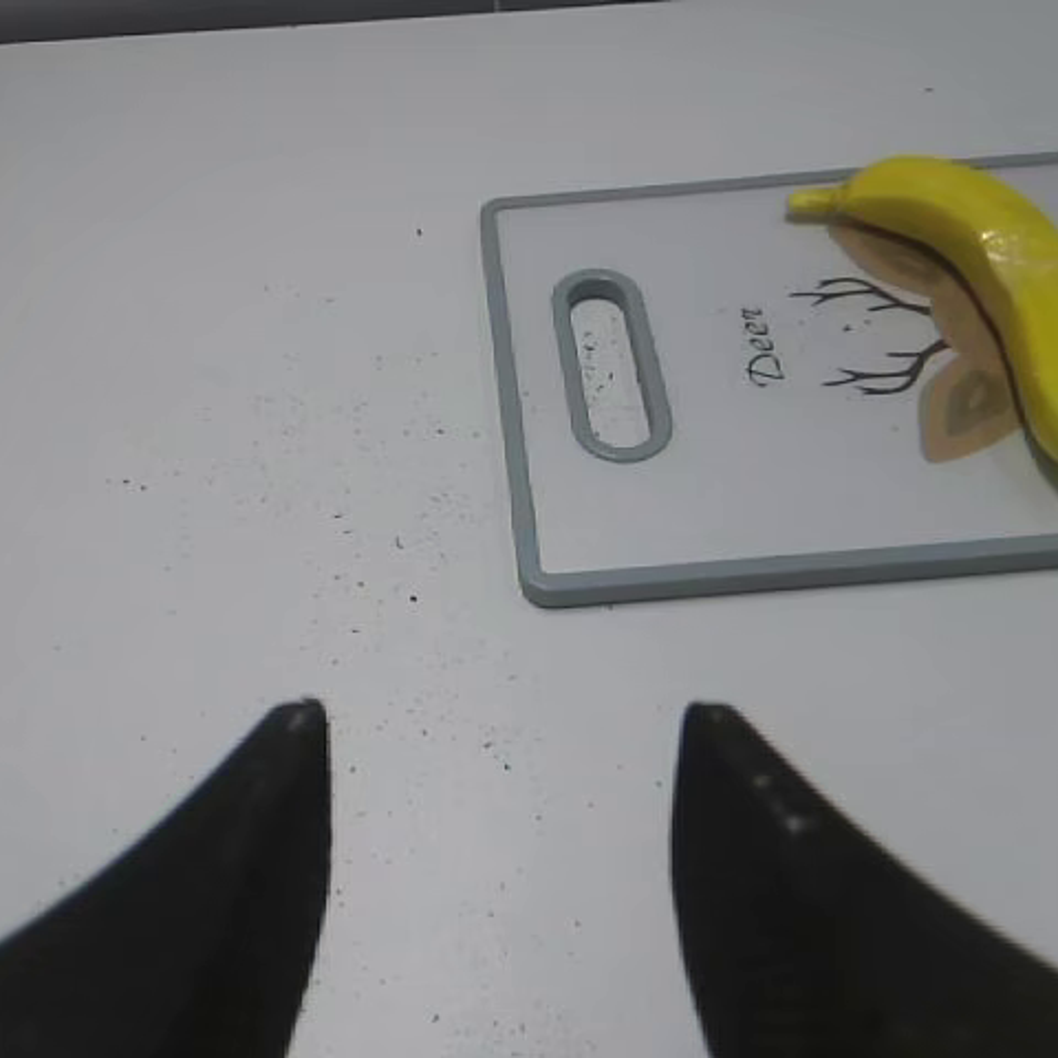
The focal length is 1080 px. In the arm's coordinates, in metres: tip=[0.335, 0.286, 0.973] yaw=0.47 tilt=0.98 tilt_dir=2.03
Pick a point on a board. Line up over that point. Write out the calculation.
Board: at (829, 510)
Where the gripper would land: below the image
Gap right in the image ≈ 0.127 m
Gap up in the image ≈ 0.183 m
Image right, in the arm's axes = (cos(yaw), sin(yaw)) = (cos(0.47), sin(0.47)) = (0.892, 0.453)
Image up, in the arm's axes = (-sin(yaw), cos(yaw)) = (-0.453, 0.892)
Move = gap right × image right + gap up × image up = 0.127 × (0.892, 0.453) + 0.183 × (-0.453, 0.892) = (0.030, 0.221) m
Goal = tip + move = (0.335, 0.286) + (0.030, 0.221) = (0.365, 0.507) m
Distance to move = √(0.030² + 0.221²) = 0.223 m
Lined up to begin with (within 0.02 m)? 0.223 ≥ 0.02, so no
